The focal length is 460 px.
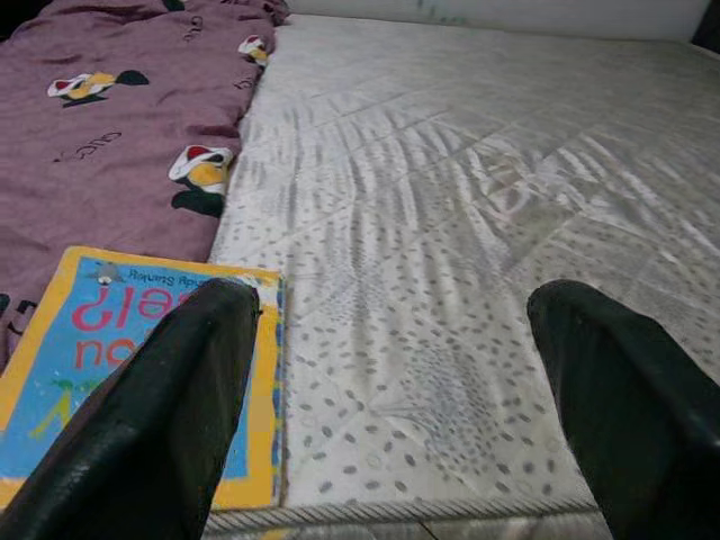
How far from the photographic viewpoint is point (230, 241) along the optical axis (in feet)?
1.50

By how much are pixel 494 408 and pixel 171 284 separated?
10.30 inches

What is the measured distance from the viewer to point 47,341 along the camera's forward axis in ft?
0.97

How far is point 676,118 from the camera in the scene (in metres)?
0.86

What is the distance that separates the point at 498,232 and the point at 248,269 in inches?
10.97

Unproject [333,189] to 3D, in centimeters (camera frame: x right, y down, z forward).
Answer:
(-3.3, -9.2, 55.0)

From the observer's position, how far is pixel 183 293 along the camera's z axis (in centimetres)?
35.4

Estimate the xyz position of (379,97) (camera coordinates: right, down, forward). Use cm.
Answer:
(3.3, -29.8, 80.7)

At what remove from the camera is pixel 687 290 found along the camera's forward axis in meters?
0.45

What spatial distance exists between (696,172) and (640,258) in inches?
11.92

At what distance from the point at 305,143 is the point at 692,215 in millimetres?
512

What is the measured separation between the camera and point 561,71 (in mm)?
1043

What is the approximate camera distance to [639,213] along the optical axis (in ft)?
1.86

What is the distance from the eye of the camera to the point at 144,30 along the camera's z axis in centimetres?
89.3

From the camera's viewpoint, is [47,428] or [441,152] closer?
[47,428]

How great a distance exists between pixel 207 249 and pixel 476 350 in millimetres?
262

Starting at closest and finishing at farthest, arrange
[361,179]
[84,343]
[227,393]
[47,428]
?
[227,393] → [47,428] → [84,343] → [361,179]

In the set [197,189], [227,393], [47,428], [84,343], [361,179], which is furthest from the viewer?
[361,179]

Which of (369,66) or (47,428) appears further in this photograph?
(369,66)

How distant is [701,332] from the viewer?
0.41 metres

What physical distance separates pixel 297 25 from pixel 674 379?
127.6 centimetres

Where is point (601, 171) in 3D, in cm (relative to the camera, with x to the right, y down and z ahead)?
(34.4, -13.5, 65.3)

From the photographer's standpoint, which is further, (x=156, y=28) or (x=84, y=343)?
(x=156, y=28)
